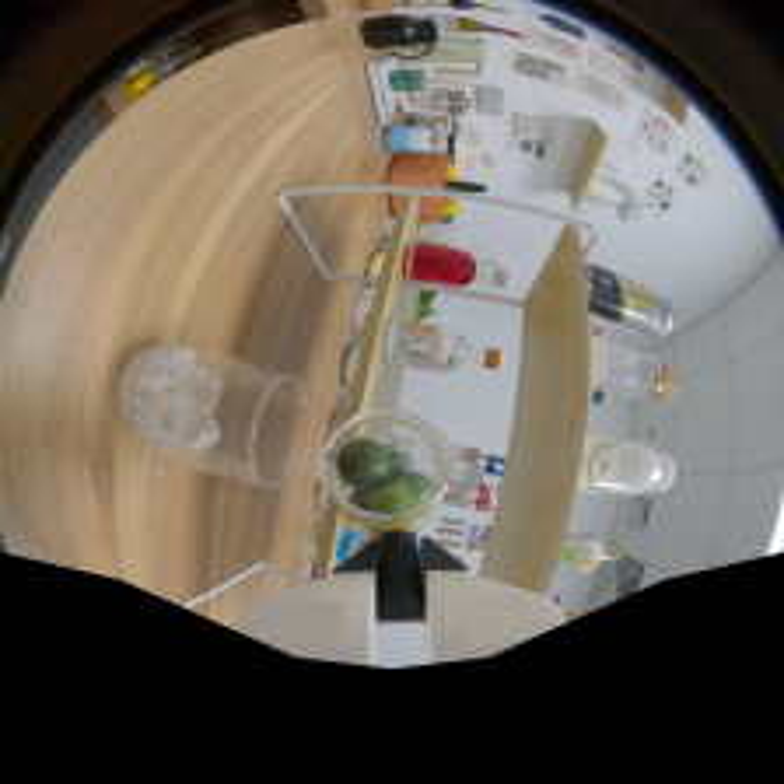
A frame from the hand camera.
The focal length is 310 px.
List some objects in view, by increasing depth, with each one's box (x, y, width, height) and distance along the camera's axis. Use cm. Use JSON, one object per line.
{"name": "clear glass cup", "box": [119, 343, 189, 147], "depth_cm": 12.7}
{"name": "ice cube", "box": [158, 410, 62, 42], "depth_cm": 12.7}
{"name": "ice cube", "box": [158, 368, 66, 45], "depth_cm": 13.0}
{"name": "clear bottle", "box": [556, 532, 67, 38], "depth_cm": 19.7}
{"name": "white bottle", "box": [578, 434, 98, 63], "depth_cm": 20.1}
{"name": "clear bottle", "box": [592, 336, 87, 66], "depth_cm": 22.1}
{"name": "clear bottle", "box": [584, 262, 92, 74], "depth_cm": 23.4}
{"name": "clear bottle", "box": [388, 318, 112, 56], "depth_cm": 23.9}
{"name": "red bottle", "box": [402, 245, 74, 42], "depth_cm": 26.2}
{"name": "terracotta pot", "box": [388, 154, 67, 70], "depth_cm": 61.8}

